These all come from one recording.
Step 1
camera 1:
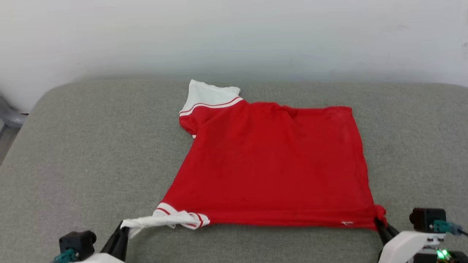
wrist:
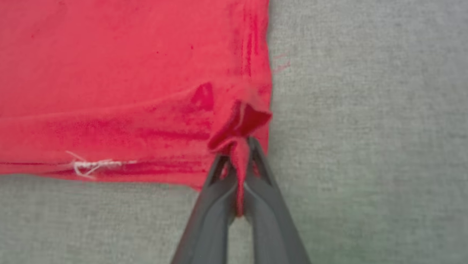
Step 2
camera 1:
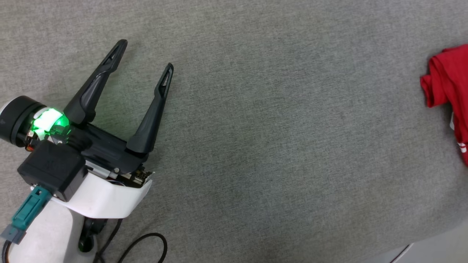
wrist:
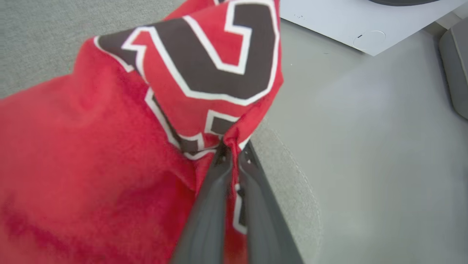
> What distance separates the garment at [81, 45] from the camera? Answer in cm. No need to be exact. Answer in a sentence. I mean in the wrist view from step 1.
It's about 18 centimetres away.
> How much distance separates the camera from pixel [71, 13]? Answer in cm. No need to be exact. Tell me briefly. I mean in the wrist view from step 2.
Roughly 14 centimetres.
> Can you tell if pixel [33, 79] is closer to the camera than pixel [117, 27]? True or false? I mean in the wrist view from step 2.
true
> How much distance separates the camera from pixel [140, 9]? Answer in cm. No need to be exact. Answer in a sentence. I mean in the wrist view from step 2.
I'd say 16 centimetres.
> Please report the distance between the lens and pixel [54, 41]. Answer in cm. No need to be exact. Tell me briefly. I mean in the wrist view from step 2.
13 centimetres, roughly.
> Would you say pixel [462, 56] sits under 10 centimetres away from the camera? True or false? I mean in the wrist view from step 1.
false
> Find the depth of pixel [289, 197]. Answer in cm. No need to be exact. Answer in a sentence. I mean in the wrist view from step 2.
It's roughly 16 centimetres from the lens.
